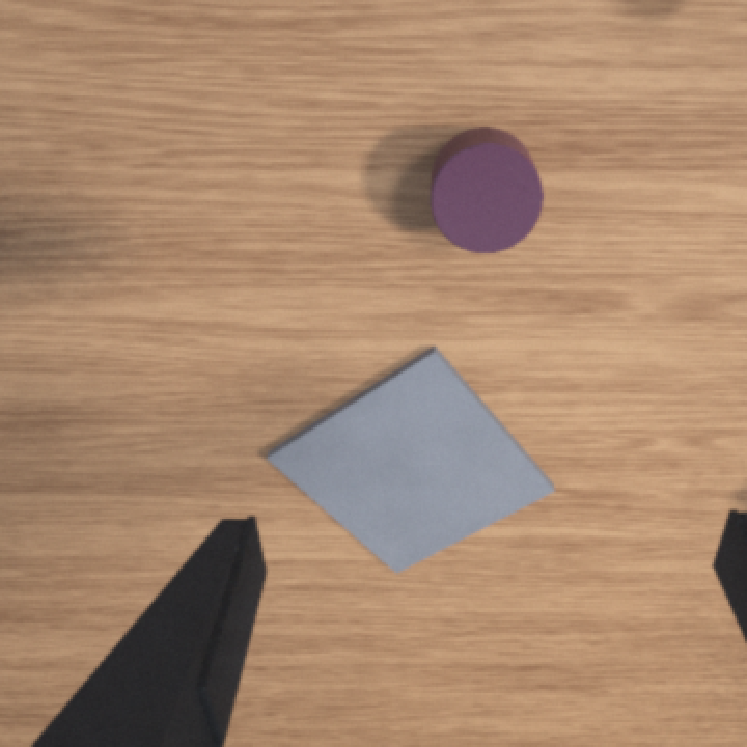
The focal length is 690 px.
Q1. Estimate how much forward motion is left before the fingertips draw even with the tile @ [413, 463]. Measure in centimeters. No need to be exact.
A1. ~14 cm

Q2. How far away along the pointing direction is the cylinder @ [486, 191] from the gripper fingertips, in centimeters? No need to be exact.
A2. ~12 cm

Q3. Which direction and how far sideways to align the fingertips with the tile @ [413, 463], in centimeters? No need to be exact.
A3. 2 cm left

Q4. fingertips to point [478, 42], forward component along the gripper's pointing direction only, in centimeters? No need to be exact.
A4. ~15 cm

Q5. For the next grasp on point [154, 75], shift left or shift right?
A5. left

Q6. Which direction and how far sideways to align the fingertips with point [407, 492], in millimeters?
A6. 22 mm left

